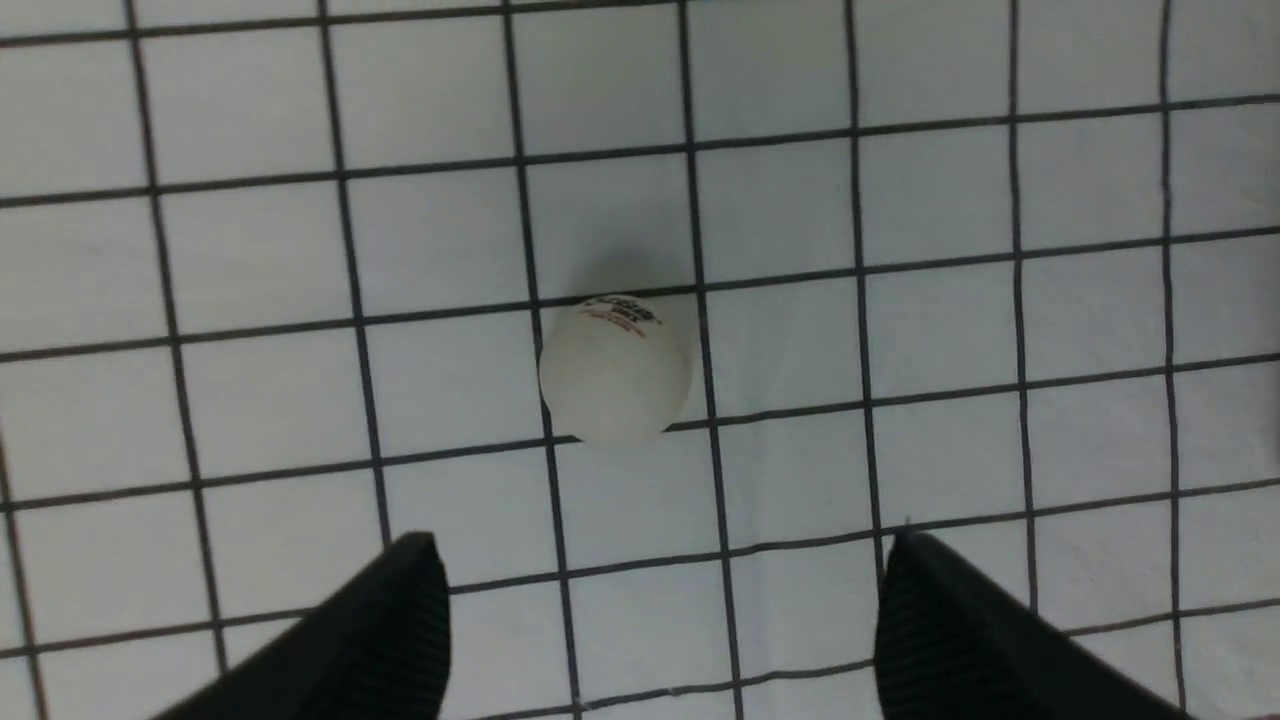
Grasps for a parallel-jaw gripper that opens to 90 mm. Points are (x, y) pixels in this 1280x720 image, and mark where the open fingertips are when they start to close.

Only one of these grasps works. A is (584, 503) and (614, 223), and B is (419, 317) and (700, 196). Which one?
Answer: A

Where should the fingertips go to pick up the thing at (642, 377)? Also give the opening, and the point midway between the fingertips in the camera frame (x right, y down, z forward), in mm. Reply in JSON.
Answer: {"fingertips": [[521, 440], [691, 300]], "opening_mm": 60, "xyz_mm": [-10, 0, 246]}

